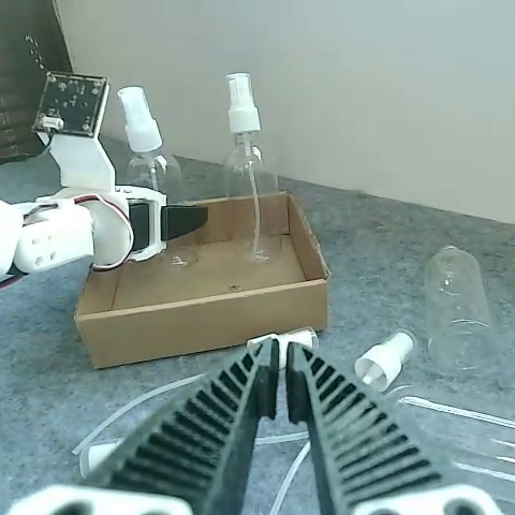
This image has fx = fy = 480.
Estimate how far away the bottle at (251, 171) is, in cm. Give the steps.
Physical size ≈ 14.7 cm
Endpoints: (241, 73), (261, 262)
Size in the image = sqrt((261 - 241)^2 + (262 - 73)^2) = 190 px
Depth = focal length * physical size / size in the image = 480 * 14.7 / 190 = 37.1 cm
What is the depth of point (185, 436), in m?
0.09
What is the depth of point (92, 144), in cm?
27.9
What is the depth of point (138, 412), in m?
0.27
